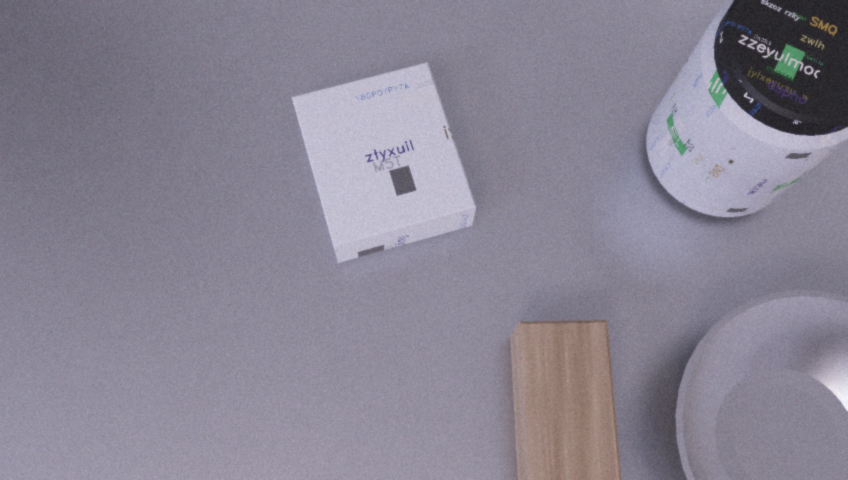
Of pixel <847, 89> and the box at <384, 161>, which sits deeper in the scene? The box at <384, 161>
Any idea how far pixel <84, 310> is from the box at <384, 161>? 16.4 cm
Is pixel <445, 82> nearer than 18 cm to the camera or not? No
